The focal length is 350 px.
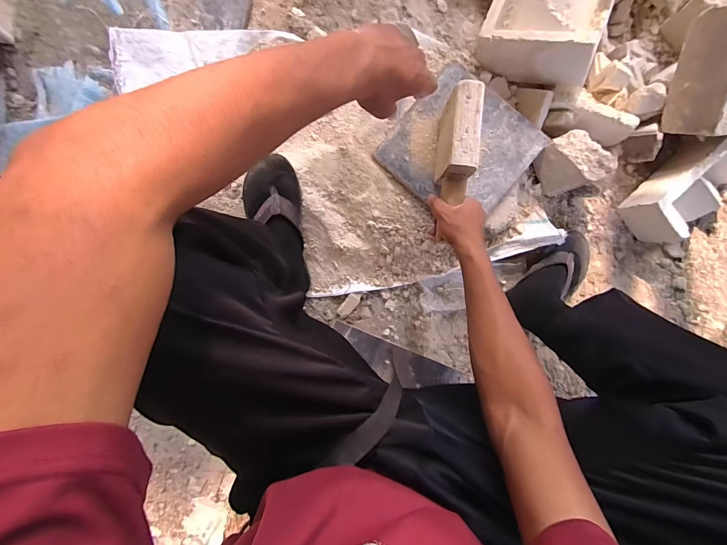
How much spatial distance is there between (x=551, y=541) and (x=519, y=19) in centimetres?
81.9

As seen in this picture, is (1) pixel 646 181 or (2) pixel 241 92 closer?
(2) pixel 241 92

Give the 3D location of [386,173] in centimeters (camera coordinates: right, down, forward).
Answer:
(4.4, -18.9, 66.1)

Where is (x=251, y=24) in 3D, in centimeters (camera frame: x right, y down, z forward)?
(-22.6, -50.2, 70.0)

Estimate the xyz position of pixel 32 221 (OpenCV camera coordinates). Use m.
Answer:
(-0.144, -0.022, 0.151)

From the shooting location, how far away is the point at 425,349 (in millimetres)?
725

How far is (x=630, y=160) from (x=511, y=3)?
0.406 m

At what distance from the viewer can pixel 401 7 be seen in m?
0.690

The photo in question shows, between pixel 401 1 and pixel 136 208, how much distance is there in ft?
2.506

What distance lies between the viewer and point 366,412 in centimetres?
35.9

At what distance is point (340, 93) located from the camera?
30.2 centimetres

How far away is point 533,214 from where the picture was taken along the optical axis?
73.1 cm

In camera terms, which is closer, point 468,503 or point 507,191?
point 468,503

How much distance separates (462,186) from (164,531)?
866 mm

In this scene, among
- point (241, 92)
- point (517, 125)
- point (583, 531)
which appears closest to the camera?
point (241, 92)

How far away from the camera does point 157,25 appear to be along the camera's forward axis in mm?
665

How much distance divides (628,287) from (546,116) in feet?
1.327

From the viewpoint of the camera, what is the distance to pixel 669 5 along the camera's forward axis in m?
0.740

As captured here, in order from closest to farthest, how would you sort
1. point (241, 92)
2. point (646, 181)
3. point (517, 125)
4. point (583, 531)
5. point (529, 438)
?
point (241, 92)
point (583, 531)
point (529, 438)
point (517, 125)
point (646, 181)

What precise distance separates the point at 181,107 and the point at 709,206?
92.3 cm

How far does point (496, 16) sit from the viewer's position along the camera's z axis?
0.649m

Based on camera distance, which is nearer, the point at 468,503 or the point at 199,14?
the point at 468,503

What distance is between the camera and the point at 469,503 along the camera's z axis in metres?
0.368
